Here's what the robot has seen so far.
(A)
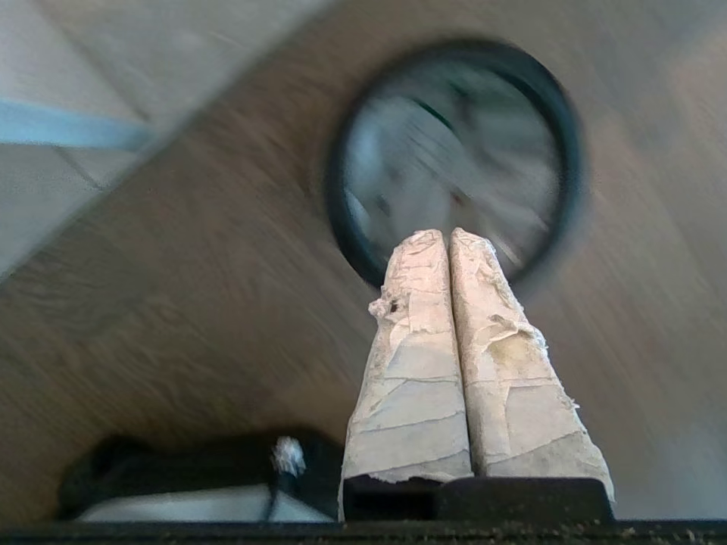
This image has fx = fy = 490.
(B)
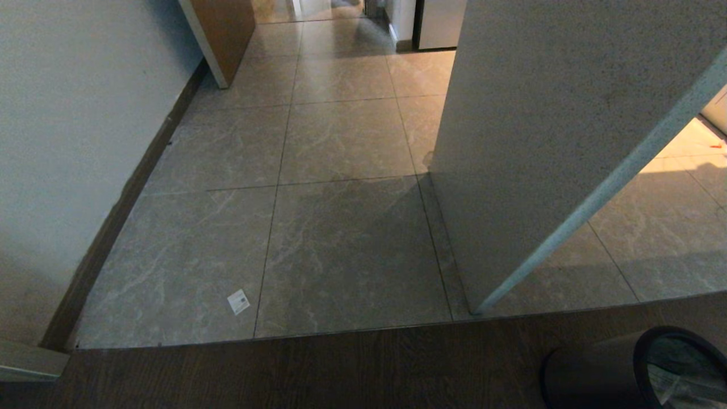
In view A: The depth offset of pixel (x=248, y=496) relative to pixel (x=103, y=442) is -208 mm.
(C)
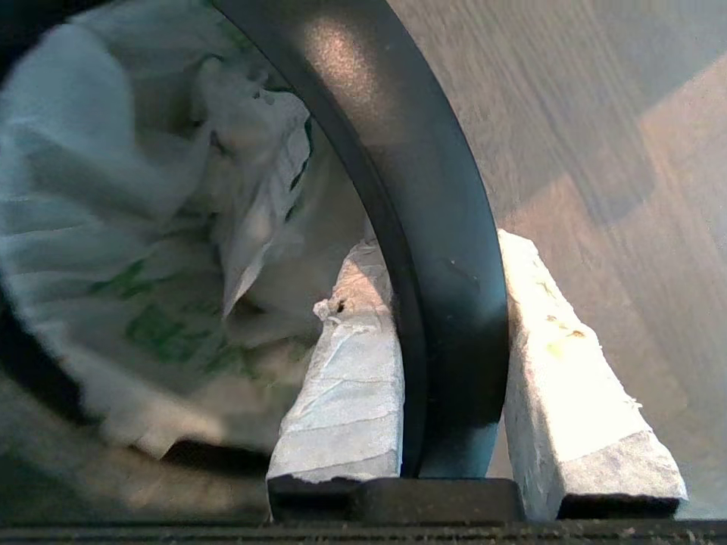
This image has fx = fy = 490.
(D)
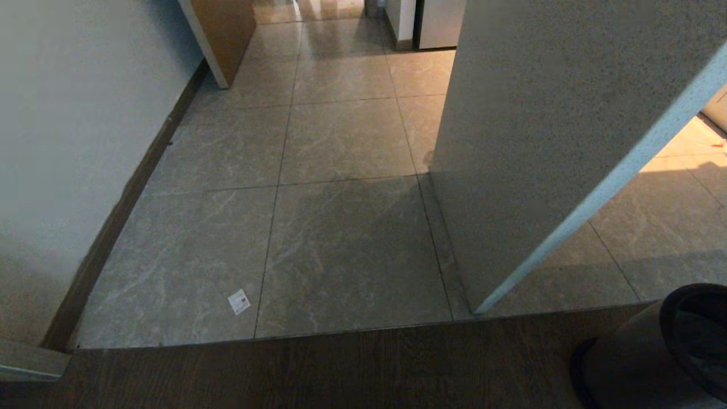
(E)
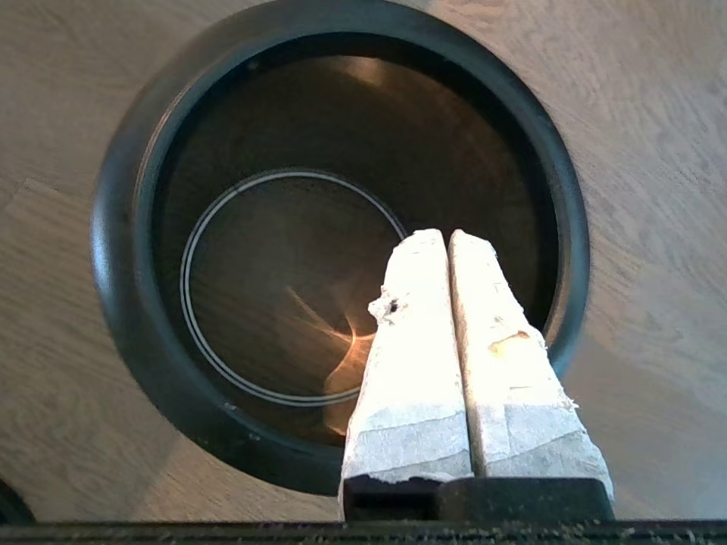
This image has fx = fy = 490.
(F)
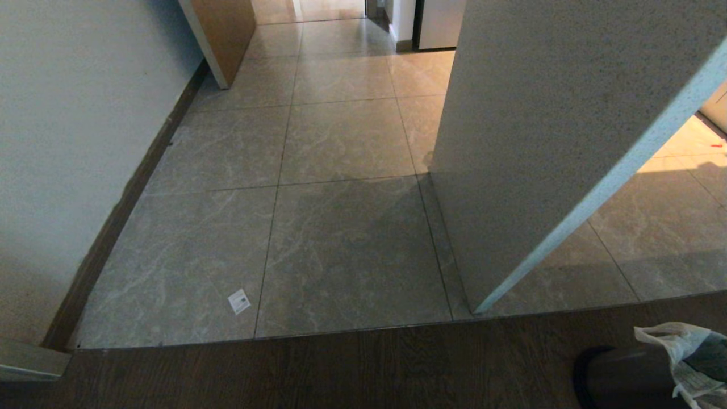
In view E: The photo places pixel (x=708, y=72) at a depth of 635 mm.
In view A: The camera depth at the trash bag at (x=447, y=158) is 454 mm.
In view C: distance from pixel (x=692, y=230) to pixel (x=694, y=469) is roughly 340 mm
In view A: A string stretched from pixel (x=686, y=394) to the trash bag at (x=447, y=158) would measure 693 mm.
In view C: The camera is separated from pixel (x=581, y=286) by 572 mm.
